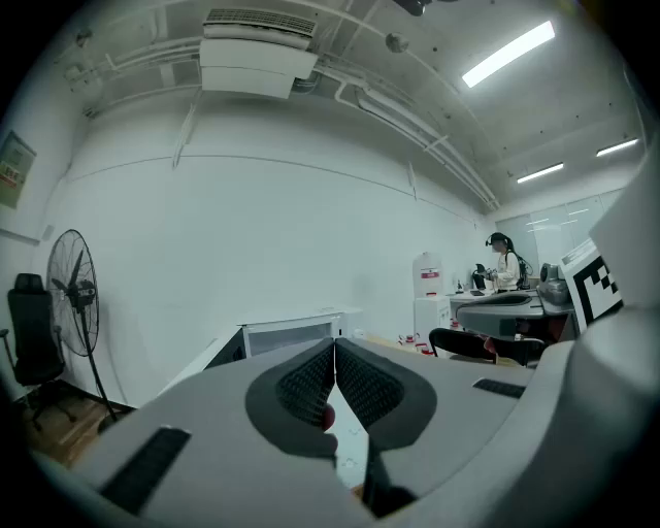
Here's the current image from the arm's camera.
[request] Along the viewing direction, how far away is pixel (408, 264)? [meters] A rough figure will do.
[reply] 1.6 metres
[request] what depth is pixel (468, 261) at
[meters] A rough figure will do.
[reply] 2.4 metres
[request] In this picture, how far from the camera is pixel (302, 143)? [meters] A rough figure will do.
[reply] 1.2 metres
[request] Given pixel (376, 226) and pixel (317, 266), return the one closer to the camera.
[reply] pixel (317, 266)
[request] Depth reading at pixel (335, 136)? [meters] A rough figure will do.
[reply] 1.4 metres
